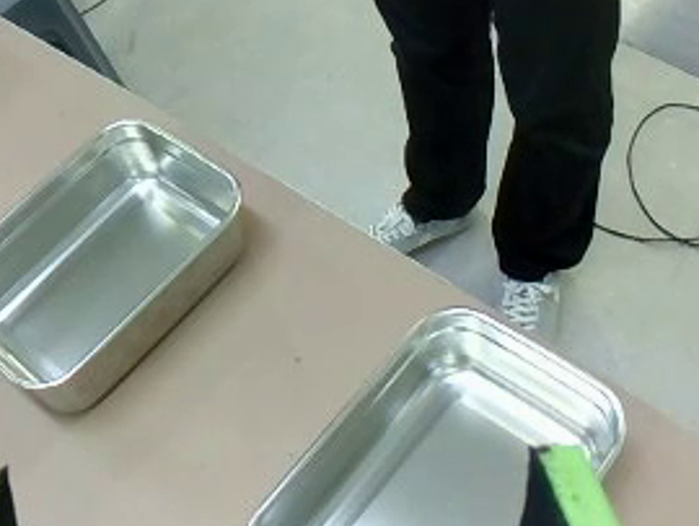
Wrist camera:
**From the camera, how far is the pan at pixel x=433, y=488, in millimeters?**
504 mm.

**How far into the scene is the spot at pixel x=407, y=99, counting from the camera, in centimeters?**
141.1 cm.

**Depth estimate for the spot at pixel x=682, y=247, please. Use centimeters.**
159.9 cm.

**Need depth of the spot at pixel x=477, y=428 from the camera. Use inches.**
20.5 in.

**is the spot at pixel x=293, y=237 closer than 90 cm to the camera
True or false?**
True.

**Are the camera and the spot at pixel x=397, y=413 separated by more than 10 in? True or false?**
True.

